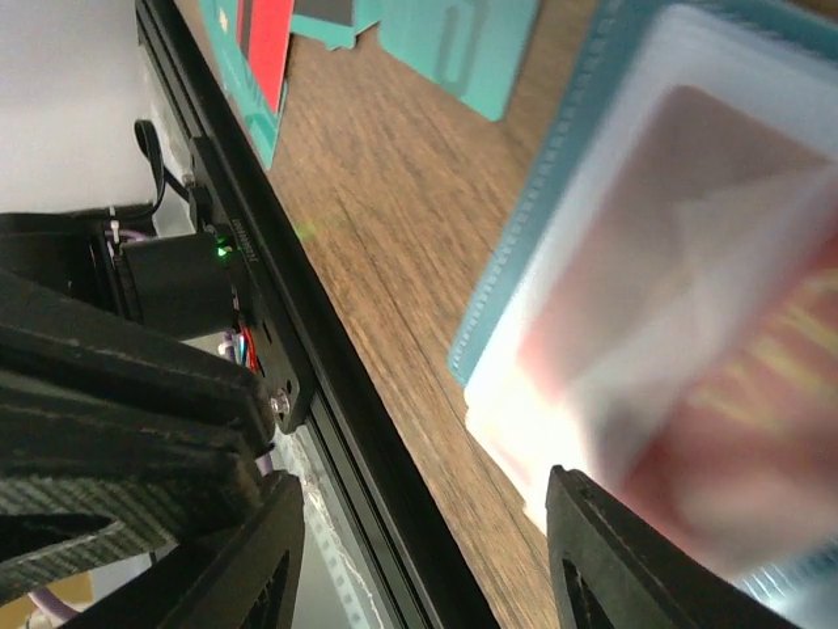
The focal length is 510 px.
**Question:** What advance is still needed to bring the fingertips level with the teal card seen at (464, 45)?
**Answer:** That'd be 6.4cm.

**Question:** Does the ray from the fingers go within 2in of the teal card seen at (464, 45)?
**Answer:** nope

